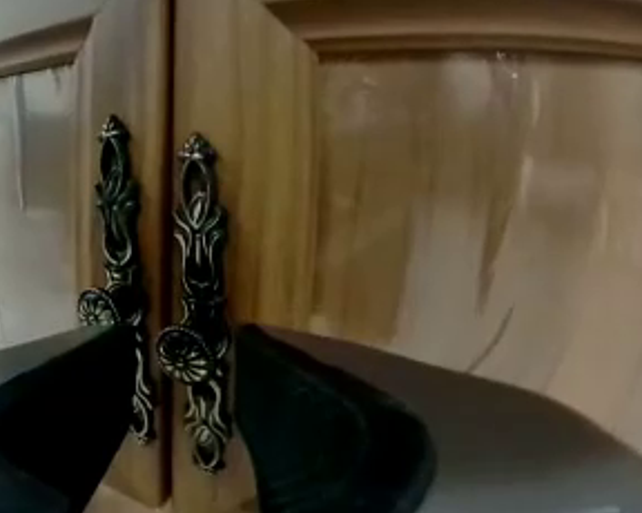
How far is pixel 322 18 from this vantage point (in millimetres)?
90

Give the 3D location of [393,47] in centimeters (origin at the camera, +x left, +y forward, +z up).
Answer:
(-2.6, 9.5, 6.2)

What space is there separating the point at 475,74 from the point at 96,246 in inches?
5.77

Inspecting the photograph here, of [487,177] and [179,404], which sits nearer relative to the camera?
[487,177]

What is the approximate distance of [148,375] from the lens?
0.424ft

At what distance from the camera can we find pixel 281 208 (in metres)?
0.109

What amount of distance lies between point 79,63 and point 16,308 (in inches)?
5.62

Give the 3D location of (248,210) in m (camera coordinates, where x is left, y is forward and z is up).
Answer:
(0.023, 0.108, 0.014)

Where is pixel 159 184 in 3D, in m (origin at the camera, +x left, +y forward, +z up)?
(0.054, 0.103, 0.023)

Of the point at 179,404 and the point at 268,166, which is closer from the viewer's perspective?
the point at 268,166

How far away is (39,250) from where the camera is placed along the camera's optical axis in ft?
0.415

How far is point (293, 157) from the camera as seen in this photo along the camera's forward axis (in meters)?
0.104

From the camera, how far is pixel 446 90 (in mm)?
100

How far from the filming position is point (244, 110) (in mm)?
97

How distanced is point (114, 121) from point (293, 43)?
6.9cm

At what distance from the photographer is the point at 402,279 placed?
0.119 m

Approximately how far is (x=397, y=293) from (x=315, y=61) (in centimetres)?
8.0

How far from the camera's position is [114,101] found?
95 millimetres

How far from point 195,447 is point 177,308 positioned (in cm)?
6.8

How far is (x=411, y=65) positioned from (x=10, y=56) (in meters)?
0.181
